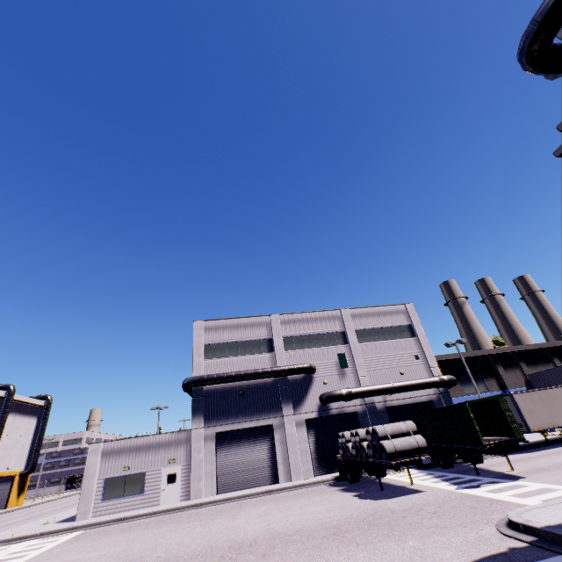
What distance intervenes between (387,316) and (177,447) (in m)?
24.6

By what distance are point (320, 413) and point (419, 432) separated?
8510 mm

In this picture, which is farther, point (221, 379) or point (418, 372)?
point (418, 372)

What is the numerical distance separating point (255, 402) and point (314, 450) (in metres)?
6.55

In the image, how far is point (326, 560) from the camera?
800 cm

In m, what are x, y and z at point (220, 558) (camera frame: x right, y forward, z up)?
(-2.02, 9.43, -9.33)

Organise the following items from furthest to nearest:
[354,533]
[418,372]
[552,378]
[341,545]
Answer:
[552,378]
[418,372]
[354,533]
[341,545]

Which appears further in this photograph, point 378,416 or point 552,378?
point 552,378

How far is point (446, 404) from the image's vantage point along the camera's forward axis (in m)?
27.6

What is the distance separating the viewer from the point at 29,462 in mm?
48406

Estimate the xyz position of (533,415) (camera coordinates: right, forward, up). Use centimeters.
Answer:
(1916, 2133, -1023)

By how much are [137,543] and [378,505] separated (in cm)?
1124

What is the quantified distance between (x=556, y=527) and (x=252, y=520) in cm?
1215

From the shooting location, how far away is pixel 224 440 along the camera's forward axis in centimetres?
2441

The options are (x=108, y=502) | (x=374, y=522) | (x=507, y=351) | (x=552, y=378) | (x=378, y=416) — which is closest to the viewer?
(x=374, y=522)

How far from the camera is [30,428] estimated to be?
49531 mm

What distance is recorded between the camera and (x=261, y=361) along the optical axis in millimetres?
27953

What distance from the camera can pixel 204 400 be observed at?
25.5m

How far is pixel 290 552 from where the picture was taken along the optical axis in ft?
29.5

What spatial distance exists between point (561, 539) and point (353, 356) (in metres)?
22.4

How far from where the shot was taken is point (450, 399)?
2788cm

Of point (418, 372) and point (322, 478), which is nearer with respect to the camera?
point (322, 478)

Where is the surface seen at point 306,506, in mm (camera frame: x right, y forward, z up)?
(1381, 14977, -12005)
